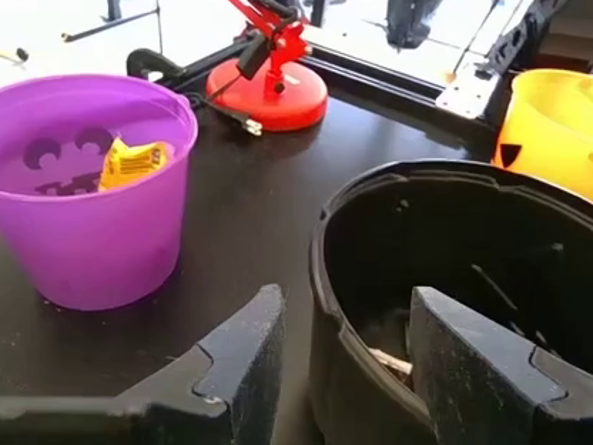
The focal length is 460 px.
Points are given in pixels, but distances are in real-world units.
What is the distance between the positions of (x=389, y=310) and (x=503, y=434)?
0.264 metres

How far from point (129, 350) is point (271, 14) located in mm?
353

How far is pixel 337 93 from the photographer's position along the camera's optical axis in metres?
0.608

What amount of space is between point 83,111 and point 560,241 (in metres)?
0.334

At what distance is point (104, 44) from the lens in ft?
8.120

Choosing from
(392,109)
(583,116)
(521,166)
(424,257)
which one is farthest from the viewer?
(392,109)

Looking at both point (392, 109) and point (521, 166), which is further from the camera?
point (392, 109)

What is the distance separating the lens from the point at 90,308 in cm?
32.0

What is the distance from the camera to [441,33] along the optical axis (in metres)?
3.144

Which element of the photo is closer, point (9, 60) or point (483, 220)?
point (483, 220)

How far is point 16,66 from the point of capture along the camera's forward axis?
2.262 meters

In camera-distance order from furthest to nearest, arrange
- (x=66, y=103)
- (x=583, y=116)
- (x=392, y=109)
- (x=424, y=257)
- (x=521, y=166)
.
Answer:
(x=392, y=109)
(x=583, y=116)
(x=521, y=166)
(x=66, y=103)
(x=424, y=257)

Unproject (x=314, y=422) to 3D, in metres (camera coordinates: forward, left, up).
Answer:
(0.282, -0.011, -0.123)

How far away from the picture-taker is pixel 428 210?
10.93 inches

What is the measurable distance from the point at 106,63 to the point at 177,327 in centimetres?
236.5

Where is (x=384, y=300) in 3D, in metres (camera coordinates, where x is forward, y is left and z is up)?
(0.317, -0.060, -0.053)

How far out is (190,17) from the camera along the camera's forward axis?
2.780 metres

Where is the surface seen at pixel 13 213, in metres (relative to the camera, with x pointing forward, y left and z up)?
(0.239, 0.148, 0.005)

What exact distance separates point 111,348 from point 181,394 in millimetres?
274

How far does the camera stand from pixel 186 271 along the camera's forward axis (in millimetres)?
359

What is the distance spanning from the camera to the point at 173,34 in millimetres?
2595

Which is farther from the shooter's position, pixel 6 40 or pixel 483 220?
pixel 6 40

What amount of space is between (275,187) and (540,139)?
0.234 meters
